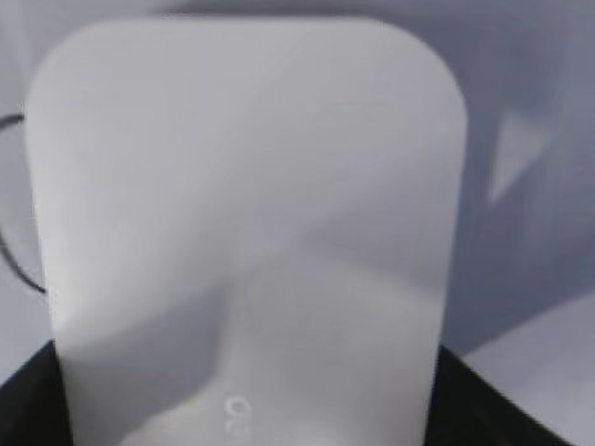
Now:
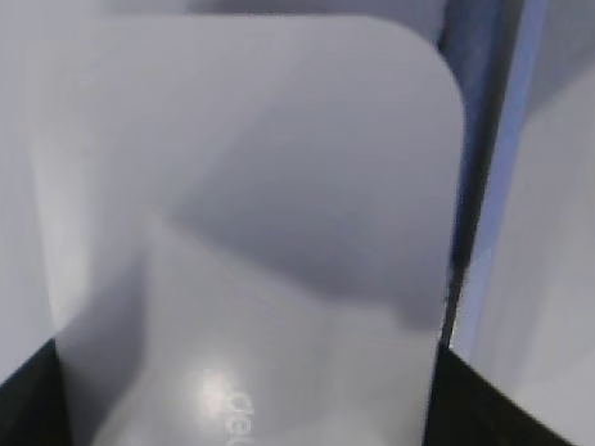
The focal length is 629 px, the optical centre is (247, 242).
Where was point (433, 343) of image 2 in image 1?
on the gripper
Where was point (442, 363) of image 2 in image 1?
on the gripper
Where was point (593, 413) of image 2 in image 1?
out of view
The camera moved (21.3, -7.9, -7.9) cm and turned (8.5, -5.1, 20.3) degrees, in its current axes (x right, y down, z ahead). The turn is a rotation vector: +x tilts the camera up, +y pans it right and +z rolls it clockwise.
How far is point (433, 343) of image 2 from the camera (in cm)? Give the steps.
Match in image 1: it moves with the camera, so can't triangulate
Depth ≈ 9.7 cm
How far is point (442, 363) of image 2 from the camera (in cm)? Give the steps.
Match in image 1: it moves with the camera, so can't triangulate
Depth ≈ 10.3 cm
